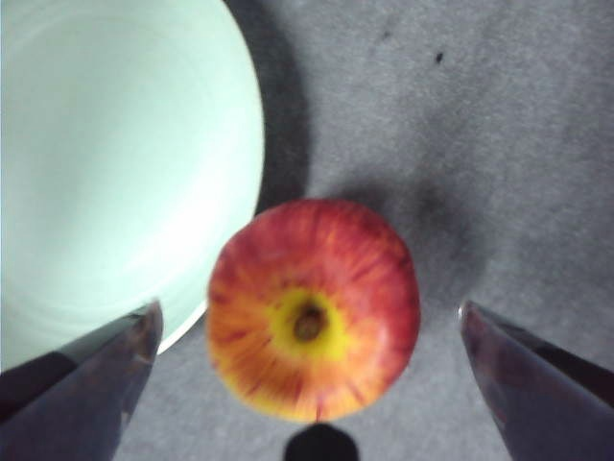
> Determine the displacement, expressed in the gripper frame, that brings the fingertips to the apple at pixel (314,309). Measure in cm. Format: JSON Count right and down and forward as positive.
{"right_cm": 0.0, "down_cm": -0.7, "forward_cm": -1.0}
